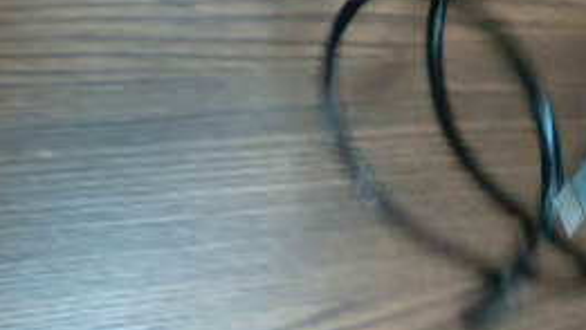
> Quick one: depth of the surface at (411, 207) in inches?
12.1 in
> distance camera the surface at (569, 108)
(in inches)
12.3 in
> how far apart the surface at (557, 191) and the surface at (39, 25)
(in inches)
9.0 in
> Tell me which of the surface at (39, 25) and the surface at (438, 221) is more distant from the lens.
the surface at (438, 221)
